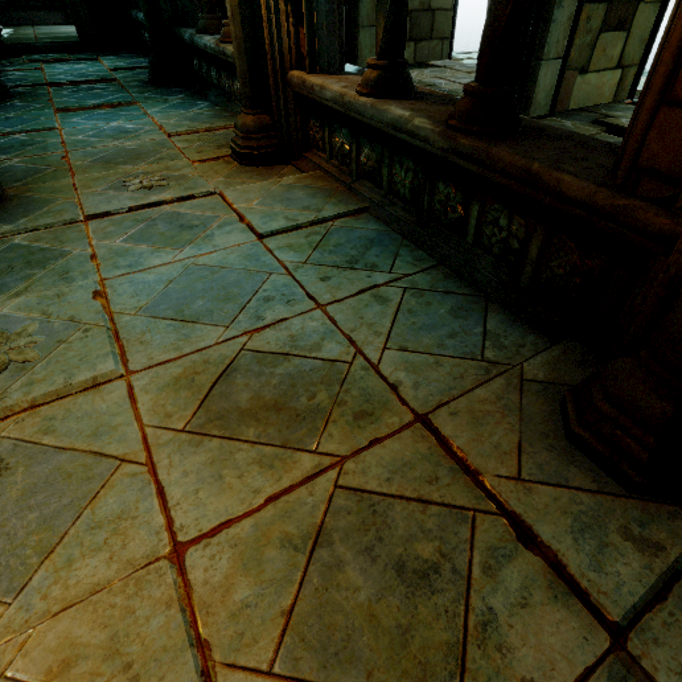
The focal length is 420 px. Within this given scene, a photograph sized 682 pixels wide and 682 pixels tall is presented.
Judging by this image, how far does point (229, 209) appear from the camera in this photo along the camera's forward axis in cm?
334

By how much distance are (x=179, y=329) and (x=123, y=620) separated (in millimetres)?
1322

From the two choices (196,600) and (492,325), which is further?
(492,325)

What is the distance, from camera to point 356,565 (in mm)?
1391

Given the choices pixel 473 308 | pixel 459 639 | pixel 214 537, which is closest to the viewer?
pixel 459 639

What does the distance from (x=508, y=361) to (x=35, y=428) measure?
82.1 inches

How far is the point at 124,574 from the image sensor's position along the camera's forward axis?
55.4 inches

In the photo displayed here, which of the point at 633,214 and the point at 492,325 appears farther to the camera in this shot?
the point at 492,325

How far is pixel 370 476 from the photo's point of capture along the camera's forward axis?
1.61 meters

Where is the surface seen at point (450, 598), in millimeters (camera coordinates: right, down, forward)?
(336, 775, 1309)

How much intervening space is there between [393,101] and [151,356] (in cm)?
221

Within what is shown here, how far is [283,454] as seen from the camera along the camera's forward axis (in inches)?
66.9

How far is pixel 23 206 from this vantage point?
132 inches

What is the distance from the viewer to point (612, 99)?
19.6ft

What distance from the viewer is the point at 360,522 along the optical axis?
4.88 feet

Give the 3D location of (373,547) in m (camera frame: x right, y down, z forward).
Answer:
(0.11, 0.67, 1.43)

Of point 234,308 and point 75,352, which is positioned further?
point 234,308

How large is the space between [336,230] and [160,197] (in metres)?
1.50

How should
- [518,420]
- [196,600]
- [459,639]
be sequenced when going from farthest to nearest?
[518,420] > [196,600] > [459,639]

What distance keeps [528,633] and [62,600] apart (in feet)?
4.49

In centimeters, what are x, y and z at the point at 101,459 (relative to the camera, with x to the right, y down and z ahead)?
(-91, 45, 171)

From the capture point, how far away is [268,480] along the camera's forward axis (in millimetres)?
1620

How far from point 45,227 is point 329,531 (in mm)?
3025
